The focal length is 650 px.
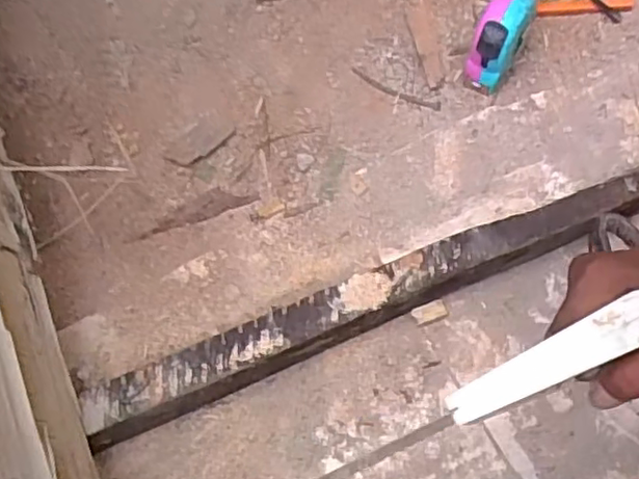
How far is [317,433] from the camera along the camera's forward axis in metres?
0.54

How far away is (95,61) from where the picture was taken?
2.343ft

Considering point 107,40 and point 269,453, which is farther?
point 107,40

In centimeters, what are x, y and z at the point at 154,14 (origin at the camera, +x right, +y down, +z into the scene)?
(-16.1, -22.0, 72.1)

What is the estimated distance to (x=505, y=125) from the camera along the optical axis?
638mm

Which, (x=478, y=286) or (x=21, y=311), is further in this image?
(x=478, y=286)

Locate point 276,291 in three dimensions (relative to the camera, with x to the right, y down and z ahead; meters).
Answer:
(-0.037, 0.049, 0.590)

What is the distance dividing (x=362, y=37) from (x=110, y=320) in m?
0.37

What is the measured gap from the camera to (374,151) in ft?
2.09

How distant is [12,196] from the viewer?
553 millimetres

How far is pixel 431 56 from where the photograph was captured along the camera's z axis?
2.213 feet

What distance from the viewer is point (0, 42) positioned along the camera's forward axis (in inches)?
27.95

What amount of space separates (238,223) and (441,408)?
25.1 centimetres

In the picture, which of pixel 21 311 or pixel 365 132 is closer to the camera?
pixel 21 311

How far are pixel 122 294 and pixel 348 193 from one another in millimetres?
224

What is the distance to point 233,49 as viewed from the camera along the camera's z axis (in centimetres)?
70.3

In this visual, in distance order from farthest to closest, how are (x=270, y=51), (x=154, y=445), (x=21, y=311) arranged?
(x=270, y=51)
(x=154, y=445)
(x=21, y=311)

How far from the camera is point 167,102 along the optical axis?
68.4cm

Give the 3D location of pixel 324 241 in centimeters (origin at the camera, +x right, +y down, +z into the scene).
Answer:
(0.7, 0.5, 60.1)

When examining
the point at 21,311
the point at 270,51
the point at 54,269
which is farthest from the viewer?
the point at 270,51

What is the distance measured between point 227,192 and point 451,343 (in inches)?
9.93

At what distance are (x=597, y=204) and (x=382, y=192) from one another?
194 millimetres

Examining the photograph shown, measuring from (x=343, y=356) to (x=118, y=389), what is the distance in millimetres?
182
